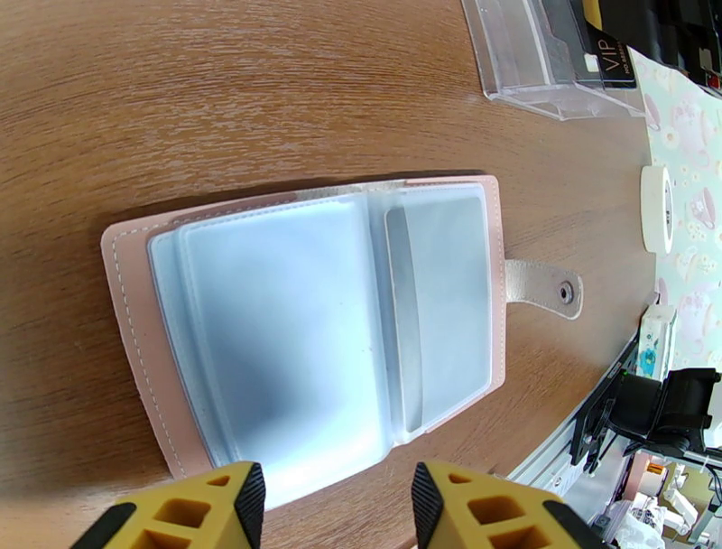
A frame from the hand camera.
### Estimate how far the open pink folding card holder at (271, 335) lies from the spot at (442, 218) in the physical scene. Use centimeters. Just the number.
7.4

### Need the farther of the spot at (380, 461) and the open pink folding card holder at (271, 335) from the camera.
spot at (380, 461)

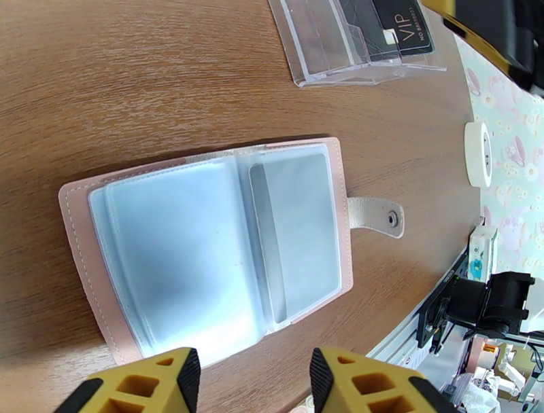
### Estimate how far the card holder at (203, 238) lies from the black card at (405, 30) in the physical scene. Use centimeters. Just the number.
17.3

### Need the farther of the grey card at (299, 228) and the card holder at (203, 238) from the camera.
grey card

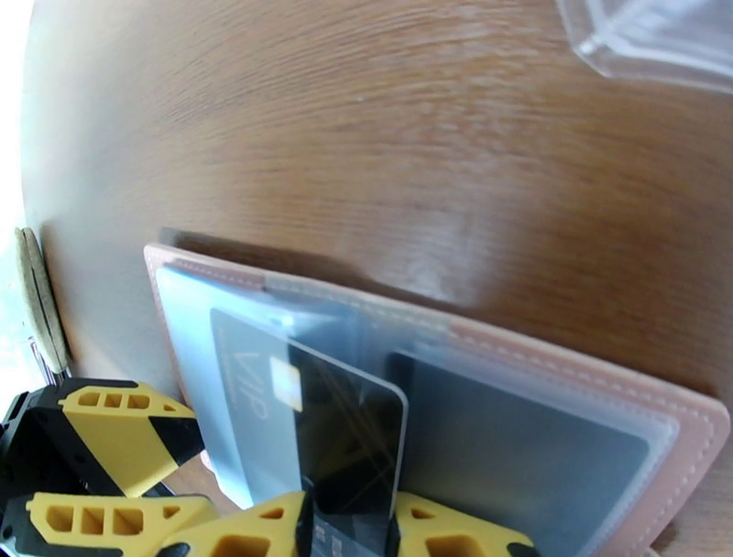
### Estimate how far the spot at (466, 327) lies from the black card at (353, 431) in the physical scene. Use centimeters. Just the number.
3.1

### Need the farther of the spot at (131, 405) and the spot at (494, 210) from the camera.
spot at (131, 405)

